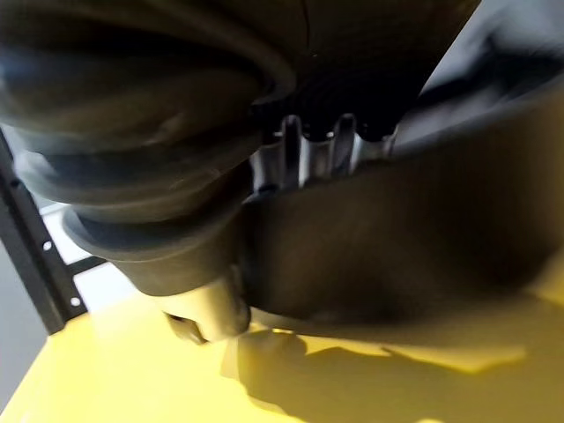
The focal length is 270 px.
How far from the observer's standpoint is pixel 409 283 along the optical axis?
10.1 centimetres

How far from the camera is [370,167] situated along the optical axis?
0.09 metres

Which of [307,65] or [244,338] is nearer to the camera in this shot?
[307,65]

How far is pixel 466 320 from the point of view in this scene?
9.6cm

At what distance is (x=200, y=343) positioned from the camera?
10.6 centimetres

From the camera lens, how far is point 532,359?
80mm

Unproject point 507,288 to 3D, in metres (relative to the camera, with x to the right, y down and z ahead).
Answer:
(0.083, 0.024, 0.097)

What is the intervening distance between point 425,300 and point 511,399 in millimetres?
36

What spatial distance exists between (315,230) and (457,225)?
48mm

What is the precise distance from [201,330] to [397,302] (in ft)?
0.24

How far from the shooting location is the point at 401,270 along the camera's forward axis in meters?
0.10

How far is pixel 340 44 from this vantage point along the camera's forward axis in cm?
7.2

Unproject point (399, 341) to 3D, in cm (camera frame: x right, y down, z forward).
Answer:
(4.5, 4.3, 9.9)

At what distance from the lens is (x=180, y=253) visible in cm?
6.4

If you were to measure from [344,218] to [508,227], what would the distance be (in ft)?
0.17

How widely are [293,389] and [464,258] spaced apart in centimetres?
7.7

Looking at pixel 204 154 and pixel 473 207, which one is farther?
pixel 473 207

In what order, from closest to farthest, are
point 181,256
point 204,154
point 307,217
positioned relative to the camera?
point 204,154 → point 181,256 → point 307,217

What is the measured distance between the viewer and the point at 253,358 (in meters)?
0.12

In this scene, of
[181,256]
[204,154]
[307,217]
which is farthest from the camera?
[307,217]

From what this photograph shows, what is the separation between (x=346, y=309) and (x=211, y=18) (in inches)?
3.98

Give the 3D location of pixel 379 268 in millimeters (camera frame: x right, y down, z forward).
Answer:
(38, 17, 101)

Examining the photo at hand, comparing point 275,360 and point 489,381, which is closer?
point 489,381
